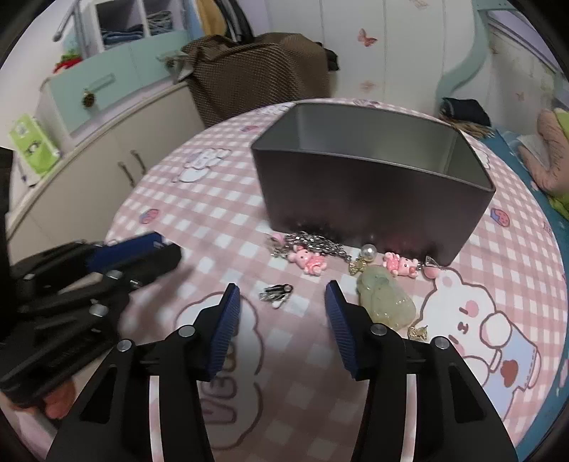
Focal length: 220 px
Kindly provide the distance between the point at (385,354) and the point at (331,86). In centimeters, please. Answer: 161.2 cm
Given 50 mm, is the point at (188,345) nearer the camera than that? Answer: No
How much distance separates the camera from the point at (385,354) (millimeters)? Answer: 61 mm
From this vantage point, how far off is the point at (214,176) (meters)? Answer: 0.230 m
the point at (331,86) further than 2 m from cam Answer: No
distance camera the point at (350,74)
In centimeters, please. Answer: 111.9 cm
